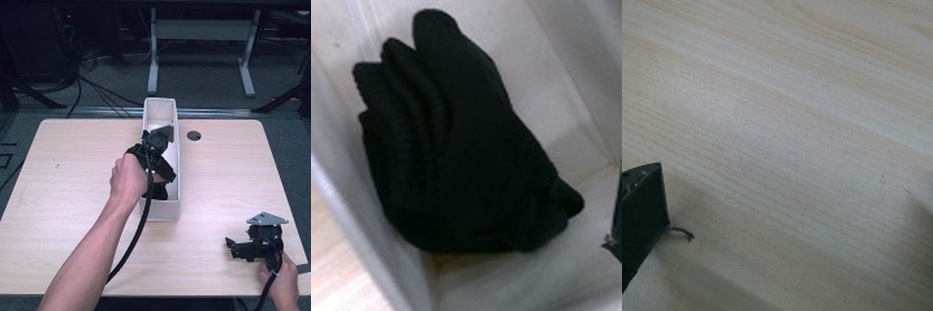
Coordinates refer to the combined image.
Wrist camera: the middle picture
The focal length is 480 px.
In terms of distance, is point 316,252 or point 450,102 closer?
point 450,102

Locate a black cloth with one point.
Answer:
[461,150]

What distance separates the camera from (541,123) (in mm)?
229

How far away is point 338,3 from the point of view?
217 millimetres

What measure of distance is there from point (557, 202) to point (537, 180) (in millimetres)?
12

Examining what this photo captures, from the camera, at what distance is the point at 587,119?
229 mm

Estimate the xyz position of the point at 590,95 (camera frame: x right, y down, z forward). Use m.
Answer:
(0.054, -0.027, 0.220)

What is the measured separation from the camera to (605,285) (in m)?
0.139

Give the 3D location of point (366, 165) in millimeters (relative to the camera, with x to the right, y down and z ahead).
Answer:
(-42, 4, 196)

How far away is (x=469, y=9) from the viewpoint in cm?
22.3

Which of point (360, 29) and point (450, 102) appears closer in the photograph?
point (450, 102)

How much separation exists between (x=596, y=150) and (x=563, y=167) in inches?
0.66

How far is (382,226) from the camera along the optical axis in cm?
16.0

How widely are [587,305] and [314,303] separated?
154mm

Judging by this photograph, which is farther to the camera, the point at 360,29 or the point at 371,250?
the point at 360,29

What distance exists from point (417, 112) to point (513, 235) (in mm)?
60

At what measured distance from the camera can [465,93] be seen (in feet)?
0.622

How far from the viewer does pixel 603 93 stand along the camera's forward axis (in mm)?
202
